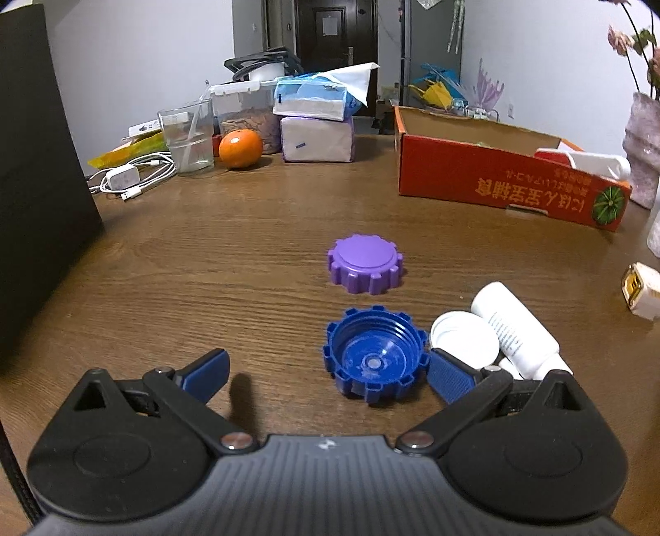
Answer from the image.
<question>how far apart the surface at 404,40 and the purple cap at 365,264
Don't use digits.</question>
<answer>Three hundred one centimetres</answer>
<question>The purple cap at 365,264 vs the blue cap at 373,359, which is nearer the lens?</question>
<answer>The blue cap</answer>
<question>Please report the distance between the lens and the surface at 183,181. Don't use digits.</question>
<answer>Forty centimetres</answer>
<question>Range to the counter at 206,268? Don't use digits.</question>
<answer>Twenty-four centimetres</answer>
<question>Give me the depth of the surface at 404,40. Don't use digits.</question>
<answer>Two hundred eighteen centimetres</answer>
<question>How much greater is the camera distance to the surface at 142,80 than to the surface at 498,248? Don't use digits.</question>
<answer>One hundred eighty-three centimetres</answer>
